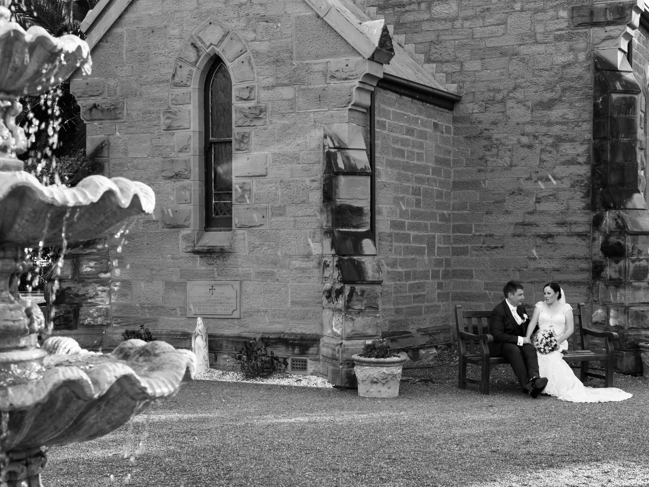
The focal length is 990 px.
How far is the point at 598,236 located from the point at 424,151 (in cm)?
306

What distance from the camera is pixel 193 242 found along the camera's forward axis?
1451 centimetres

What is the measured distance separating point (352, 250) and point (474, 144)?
15.3 ft

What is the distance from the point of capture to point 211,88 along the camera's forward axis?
14.8 m

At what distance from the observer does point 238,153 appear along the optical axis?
1419 cm

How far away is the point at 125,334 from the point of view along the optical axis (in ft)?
48.8

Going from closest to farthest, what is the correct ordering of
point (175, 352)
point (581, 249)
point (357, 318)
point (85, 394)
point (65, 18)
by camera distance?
point (85, 394)
point (175, 352)
point (357, 318)
point (581, 249)
point (65, 18)

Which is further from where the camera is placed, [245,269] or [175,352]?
[245,269]

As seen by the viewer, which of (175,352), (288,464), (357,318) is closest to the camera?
(175,352)

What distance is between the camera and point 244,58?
46.6 ft

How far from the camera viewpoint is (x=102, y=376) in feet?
11.6

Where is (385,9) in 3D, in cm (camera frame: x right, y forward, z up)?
(109, 1778, 417)

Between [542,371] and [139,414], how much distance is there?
948cm

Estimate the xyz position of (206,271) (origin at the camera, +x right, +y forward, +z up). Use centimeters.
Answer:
(-171, 1449, -42)

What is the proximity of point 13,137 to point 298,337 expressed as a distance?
9746 mm

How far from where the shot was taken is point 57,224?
12.8 feet

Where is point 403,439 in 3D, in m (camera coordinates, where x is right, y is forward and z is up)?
(0.79, 9.86, -1.96)

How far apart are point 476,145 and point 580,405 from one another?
19.2 feet

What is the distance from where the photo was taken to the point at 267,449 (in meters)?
9.33

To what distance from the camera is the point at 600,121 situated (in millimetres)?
15760

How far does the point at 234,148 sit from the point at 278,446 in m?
5.88

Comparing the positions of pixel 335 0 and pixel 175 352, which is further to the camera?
pixel 335 0
